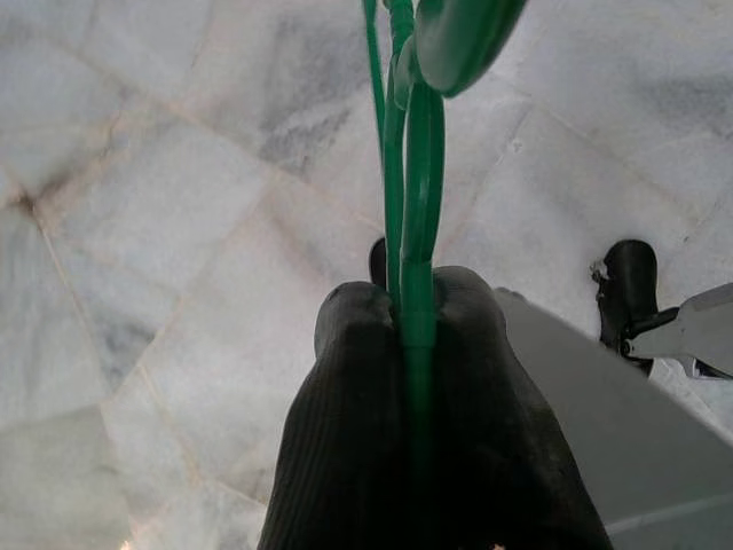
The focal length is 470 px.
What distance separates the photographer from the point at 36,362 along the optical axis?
2.196ft

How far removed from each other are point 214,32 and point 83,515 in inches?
28.57

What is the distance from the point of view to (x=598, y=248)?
2.012 feet

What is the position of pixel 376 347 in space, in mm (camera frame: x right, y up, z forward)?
(1, -11, 70)

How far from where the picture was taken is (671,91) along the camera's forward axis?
59.1cm

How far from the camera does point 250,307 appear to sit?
646 millimetres

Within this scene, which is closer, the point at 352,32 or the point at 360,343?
the point at 360,343

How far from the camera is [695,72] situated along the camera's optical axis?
1.929 feet

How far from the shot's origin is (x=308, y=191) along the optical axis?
2.053ft

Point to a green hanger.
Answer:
(410, 172)

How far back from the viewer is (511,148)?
0.604m

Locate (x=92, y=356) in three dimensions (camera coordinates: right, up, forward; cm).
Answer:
(-40.7, -12.4, 66.4)

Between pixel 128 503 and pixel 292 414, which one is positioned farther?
pixel 128 503

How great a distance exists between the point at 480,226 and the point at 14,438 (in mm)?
748

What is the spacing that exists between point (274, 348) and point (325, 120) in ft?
1.050

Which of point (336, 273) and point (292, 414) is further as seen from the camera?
point (336, 273)

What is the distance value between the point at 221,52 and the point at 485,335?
65.8cm

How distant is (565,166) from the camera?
604 mm
